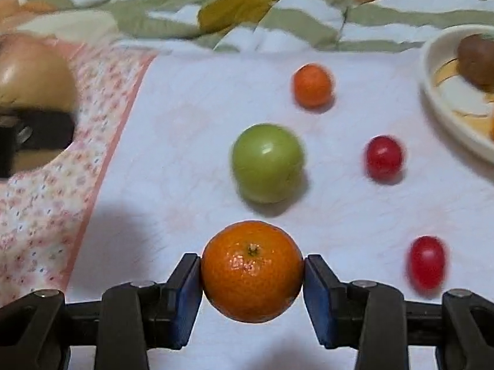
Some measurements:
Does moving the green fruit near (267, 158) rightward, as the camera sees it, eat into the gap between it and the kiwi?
yes
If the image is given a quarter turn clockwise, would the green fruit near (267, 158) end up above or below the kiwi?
above
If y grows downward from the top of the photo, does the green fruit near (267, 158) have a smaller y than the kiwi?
no
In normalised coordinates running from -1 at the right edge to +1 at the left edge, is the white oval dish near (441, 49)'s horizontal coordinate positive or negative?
negative
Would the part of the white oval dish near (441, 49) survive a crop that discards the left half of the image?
yes
